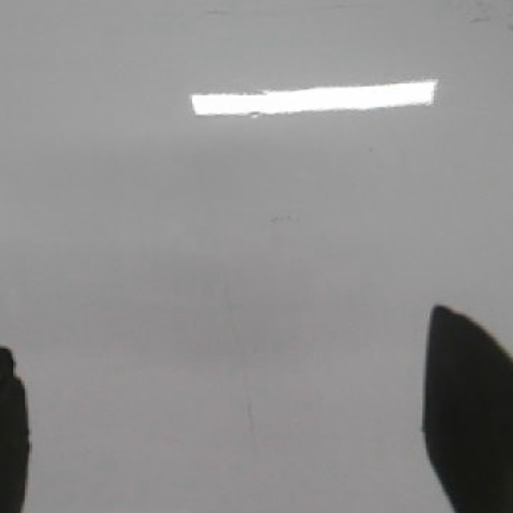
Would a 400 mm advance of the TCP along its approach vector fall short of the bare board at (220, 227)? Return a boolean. false
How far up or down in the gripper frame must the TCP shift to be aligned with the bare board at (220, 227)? 66 mm down
